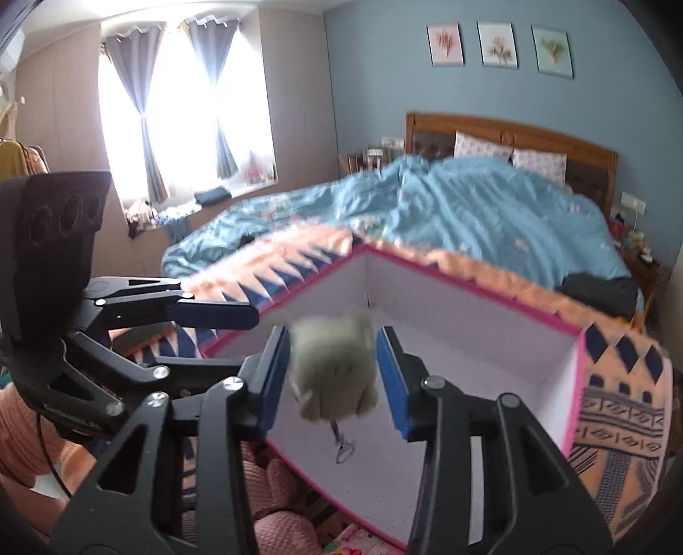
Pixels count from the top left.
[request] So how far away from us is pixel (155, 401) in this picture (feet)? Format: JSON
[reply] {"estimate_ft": 0.2}
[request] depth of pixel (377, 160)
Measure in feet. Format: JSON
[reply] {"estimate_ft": 7.6}
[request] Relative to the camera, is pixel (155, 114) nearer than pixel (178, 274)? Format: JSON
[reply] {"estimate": false}
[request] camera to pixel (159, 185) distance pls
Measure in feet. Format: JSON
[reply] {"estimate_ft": 6.1}
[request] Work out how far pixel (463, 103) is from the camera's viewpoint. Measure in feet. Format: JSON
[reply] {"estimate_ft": 5.2}
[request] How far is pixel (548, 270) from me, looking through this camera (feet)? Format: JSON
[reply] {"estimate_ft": 2.0}
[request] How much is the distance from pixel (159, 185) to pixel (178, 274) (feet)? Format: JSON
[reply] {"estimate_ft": 5.1}
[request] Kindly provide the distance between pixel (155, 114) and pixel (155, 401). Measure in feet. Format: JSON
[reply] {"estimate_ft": 8.3}
